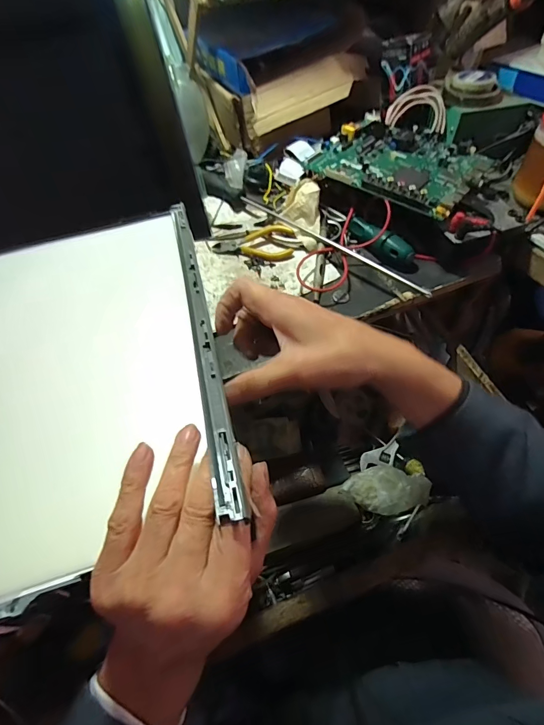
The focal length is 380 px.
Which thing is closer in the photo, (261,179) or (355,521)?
(355,521)

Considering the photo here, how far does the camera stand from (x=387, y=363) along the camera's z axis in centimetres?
28.0

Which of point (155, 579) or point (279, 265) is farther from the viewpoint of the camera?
point (279, 265)

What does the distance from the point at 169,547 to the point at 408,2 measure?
2.675 ft

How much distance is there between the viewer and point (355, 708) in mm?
297

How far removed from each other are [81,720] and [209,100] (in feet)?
2.600

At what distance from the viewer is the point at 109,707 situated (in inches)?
8.74

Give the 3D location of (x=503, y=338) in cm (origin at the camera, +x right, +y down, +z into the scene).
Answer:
(45.6, -4.6, 74.8)

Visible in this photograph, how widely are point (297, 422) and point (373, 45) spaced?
567mm

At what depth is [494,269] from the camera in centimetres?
45.7

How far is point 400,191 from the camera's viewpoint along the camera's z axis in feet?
1.443

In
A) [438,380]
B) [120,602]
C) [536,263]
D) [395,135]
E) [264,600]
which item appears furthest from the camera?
[395,135]

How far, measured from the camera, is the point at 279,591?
0.419 meters

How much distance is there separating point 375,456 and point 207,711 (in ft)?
1.171

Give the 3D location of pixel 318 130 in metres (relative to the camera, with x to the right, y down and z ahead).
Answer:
(0.076, -0.374, 0.612)

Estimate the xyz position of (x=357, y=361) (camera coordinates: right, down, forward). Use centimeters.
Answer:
(6.2, -0.1, 27.5)

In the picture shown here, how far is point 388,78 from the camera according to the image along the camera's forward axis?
554 millimetres

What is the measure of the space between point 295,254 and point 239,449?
0.314 meters

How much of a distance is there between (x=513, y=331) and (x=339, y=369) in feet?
2.082

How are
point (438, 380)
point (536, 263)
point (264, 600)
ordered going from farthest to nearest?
point (536, 263), point (264, 600), point (438, 380)

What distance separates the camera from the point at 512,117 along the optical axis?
0.545m

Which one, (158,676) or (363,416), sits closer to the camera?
(158,676)

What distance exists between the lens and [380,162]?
1.626ft
